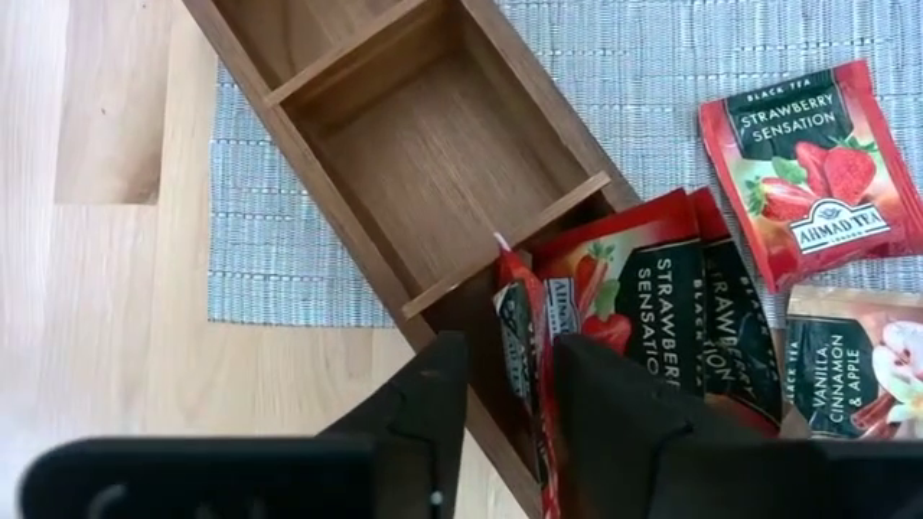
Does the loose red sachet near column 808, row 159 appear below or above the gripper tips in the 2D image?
above
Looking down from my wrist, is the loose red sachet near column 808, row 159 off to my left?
no
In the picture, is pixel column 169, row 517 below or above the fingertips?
below
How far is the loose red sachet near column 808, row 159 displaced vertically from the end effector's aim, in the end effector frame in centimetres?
3.1 cm up
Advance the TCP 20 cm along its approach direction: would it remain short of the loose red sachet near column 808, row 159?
no
